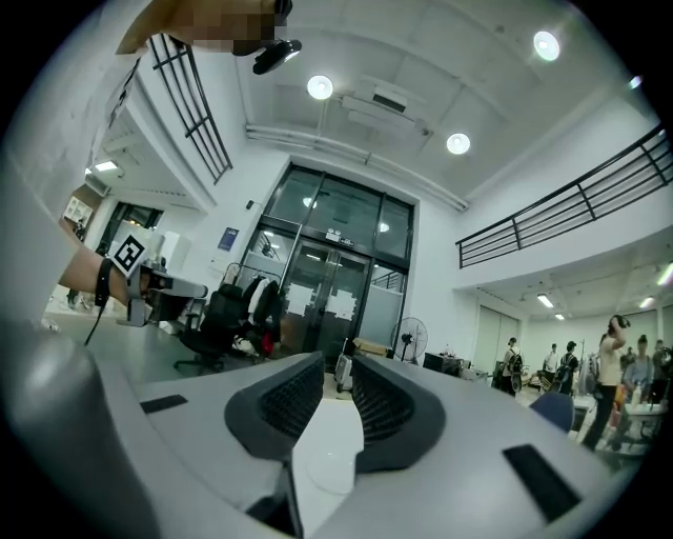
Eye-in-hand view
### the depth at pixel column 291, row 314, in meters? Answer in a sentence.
Measured from the camera, pixel column 291, row 314 is 2.935 meters away.

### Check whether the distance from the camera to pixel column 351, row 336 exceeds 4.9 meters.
No

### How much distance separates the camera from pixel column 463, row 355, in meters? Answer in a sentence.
From the viewpoint of this photo, pixel column 463, row 355 is 3.081 meters away.

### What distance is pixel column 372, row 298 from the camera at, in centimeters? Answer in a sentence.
Pixel column 372, row 298 sits 332.9 centimeters from the camera.

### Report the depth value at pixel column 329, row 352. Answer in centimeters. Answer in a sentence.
In this image, the depth of pixel column 329, row 352 is roughly 289.5 centimeters.

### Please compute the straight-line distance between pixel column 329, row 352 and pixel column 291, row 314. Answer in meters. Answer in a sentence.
Measured point to point, pixel column 329, row 352 and pixel column 291, row 314 are 1.038 meters apart.

